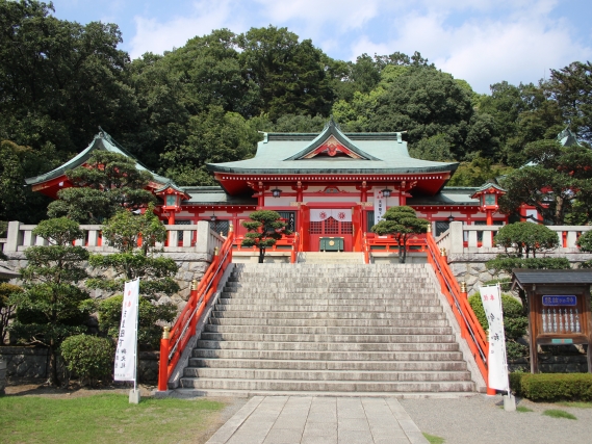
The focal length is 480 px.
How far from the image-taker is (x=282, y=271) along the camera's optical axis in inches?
541

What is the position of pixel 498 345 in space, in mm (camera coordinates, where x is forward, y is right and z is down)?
(8312, 3515, 2144)

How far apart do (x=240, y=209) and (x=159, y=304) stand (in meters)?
12.0

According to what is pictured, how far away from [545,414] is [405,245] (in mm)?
8924

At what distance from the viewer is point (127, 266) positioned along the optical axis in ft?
32.9

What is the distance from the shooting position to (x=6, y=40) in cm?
3014

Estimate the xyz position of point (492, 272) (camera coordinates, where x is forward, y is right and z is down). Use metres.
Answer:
(12.59, 5.16, 1.34)

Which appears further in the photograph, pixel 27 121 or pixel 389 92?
pixel 389 92

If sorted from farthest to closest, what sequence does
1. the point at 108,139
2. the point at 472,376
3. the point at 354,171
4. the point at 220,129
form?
1. the point at 220,129
2. the point at 108,139
3. the point at 354,171
4. the point at 472,376

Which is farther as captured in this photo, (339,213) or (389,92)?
(389,92)

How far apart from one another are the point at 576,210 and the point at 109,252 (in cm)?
1416

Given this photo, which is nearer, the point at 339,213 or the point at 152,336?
the point at 152,336

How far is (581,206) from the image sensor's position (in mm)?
14906

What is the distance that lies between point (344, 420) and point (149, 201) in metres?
11.5

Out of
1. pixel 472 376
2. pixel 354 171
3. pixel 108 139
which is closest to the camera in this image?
pixel 472 376

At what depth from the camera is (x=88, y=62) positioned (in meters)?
32.8

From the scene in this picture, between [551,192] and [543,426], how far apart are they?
983 centimetres

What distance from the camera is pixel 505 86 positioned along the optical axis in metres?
56.4

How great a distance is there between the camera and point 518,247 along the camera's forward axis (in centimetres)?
1117

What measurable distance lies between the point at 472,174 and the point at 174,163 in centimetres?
2087

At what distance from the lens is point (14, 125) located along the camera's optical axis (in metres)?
27.7

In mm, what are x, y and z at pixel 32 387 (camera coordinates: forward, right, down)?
(10138, -5448, 3425)

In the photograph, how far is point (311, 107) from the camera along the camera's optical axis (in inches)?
1933
